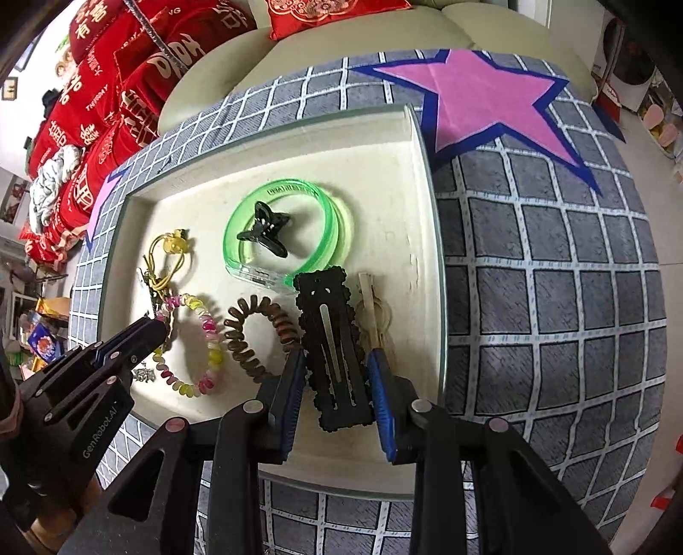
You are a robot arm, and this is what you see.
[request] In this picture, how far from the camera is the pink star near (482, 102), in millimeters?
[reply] Approx. 148 millimeters.
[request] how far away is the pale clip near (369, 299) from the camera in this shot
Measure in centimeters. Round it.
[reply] Approx. 14 centimeters.
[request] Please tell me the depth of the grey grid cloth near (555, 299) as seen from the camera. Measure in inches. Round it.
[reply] Approx. 4 inches.
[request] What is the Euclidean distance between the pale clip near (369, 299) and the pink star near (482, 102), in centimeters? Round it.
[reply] Approx. 19 centimeters.
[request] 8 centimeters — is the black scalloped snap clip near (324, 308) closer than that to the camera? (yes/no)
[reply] No.
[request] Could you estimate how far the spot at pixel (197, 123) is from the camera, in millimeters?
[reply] Approx. 255 millimeters.
